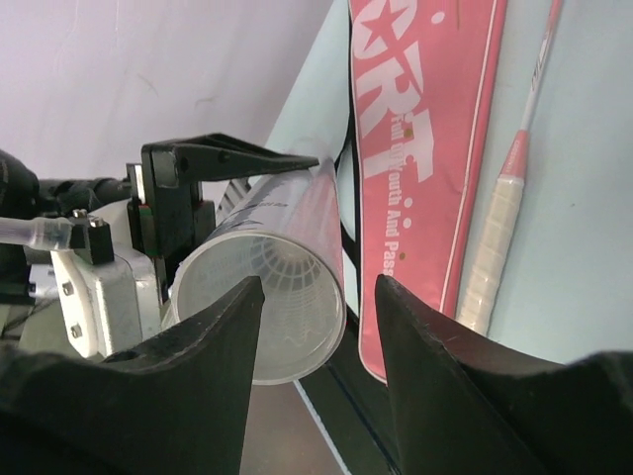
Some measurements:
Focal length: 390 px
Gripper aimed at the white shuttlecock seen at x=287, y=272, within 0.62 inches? No
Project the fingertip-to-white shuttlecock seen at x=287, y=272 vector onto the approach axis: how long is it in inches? 1.1
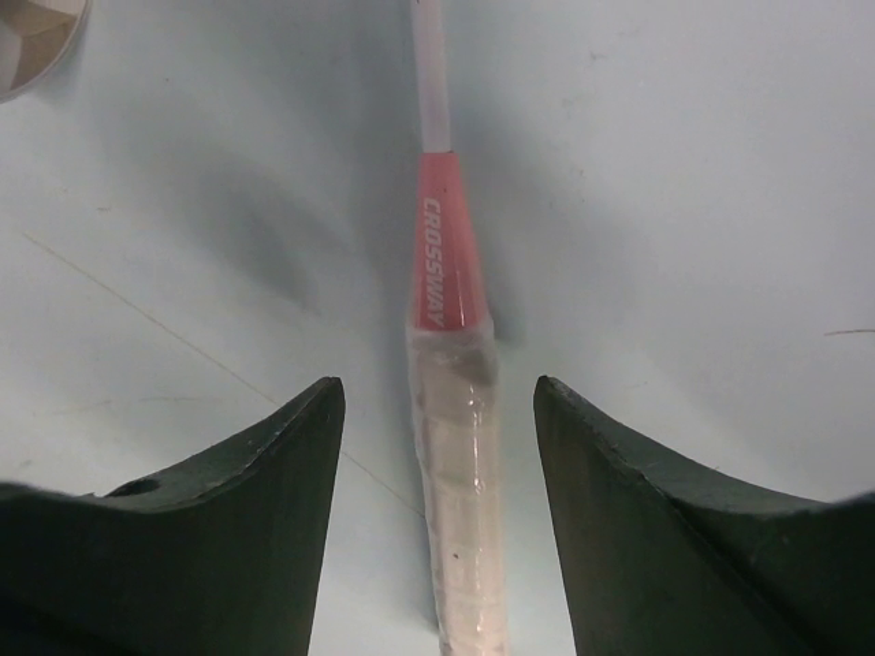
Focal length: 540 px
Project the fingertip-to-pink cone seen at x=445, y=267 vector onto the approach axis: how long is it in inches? 0.7
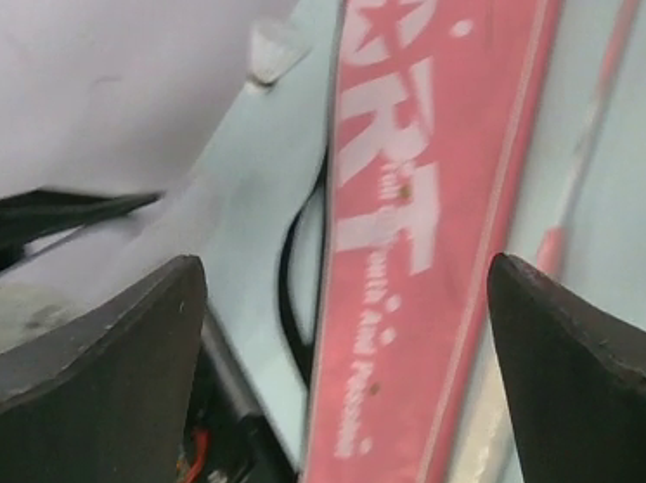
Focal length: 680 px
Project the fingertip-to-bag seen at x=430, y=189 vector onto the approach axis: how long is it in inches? 9.5
